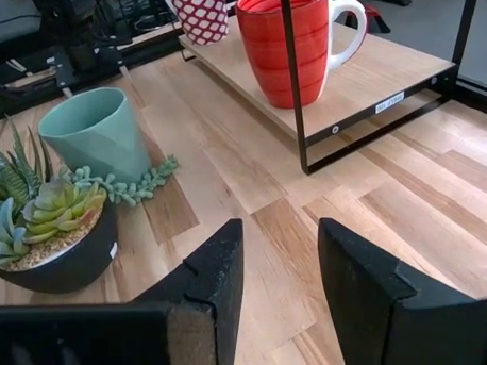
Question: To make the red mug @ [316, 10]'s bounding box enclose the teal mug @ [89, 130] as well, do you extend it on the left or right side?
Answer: left

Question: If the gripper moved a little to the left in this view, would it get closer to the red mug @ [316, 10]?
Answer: no

